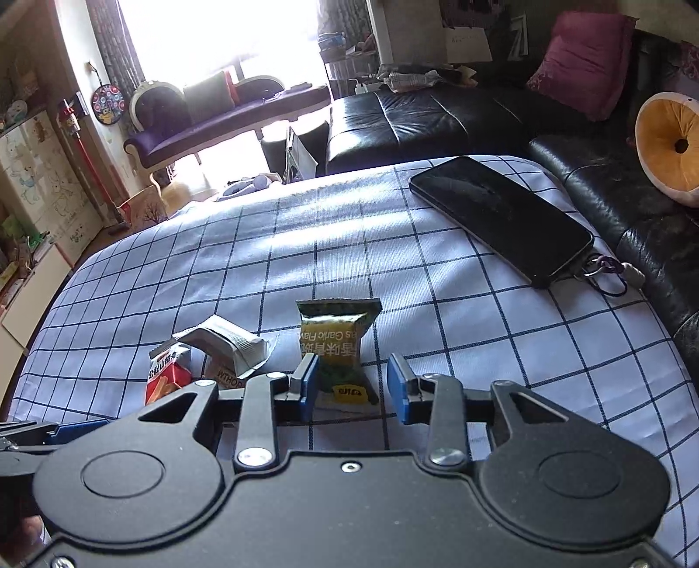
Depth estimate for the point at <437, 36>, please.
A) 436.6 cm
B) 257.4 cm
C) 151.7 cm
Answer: C
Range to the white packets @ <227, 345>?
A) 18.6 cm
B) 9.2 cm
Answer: A
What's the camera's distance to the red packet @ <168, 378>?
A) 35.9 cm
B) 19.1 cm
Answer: B
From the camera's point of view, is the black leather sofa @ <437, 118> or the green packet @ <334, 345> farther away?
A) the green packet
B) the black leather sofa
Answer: B
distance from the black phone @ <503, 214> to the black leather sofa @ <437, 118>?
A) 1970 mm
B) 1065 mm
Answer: B
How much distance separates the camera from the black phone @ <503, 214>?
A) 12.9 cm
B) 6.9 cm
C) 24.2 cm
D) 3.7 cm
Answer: C
